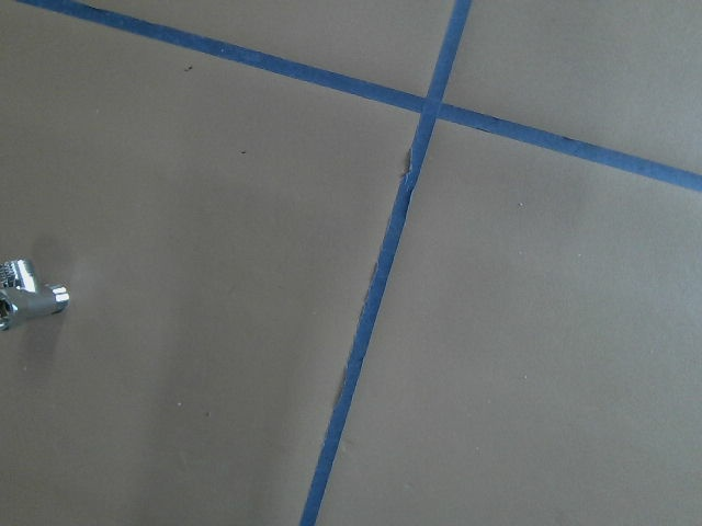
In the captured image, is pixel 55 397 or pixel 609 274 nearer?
pixel 609 274

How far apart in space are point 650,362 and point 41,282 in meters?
0.407

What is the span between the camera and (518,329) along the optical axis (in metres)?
0.329

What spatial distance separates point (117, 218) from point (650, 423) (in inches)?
14.78

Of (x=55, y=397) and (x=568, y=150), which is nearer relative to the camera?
(x=568, y=150)

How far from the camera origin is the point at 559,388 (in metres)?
0.330

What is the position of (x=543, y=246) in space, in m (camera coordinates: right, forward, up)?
(0.123, 0.326, 0.010)

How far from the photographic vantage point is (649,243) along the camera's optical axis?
32.2cm

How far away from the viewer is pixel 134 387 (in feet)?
1.129

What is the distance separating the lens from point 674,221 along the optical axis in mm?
321

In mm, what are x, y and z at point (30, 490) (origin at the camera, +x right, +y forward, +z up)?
(-225, 352, -160)

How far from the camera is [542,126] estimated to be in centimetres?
32.2

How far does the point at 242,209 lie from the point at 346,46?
4.91 inches

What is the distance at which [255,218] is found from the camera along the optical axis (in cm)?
33.4

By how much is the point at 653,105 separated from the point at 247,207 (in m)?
0.266

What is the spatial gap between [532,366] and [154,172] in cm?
27.9

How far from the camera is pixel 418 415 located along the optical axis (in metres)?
0.336

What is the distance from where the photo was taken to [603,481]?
1.089ft

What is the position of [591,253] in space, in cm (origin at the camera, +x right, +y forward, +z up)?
(15.3, 32.5, 0.5)

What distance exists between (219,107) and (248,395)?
0.627 feet
